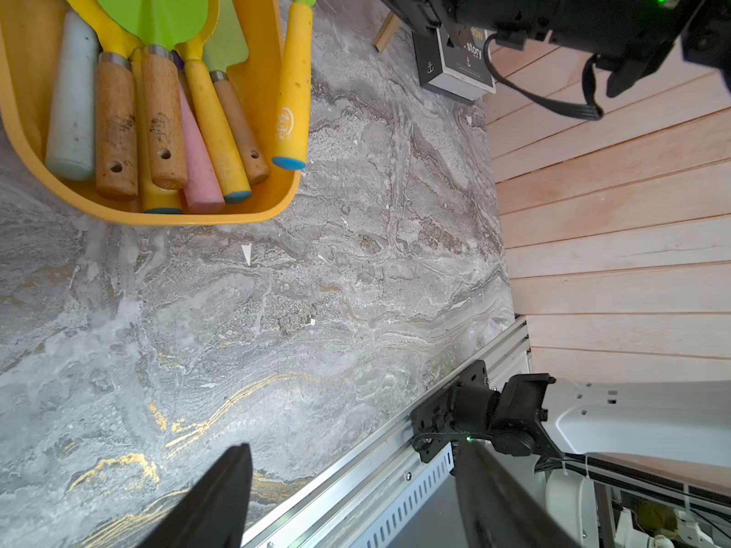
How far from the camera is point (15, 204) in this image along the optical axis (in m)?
0.181

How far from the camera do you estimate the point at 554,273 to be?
0.641 metres

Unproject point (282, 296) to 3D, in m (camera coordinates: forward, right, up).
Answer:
(0.297, -0.082, -0.021)

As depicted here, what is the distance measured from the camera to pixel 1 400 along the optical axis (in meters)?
0.169

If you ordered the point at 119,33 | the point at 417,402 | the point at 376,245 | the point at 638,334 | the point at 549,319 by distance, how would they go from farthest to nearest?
the point at 549,319 → the point at 638,334 → the point at 417,402 → the point at 376,245 → the point at 119,33

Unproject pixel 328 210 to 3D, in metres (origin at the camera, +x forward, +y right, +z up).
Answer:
(0.344, -0.043, 0.066)

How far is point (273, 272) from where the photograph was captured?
29.3 cm

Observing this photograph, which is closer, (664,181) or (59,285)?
(59,285)

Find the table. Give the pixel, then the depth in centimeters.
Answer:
[255, 308], 27.8 centimeters

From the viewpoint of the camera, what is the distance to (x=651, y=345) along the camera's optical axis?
1.831 feet

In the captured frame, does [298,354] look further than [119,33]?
Yes

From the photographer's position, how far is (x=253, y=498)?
10.32 inches

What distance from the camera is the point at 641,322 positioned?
562mm

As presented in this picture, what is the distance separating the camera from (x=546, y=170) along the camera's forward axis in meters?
0.620

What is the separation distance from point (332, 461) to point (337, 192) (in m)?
0.275

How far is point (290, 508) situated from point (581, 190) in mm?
663

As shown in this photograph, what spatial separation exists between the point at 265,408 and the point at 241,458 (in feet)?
0.697

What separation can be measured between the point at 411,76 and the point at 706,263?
0.534 metres
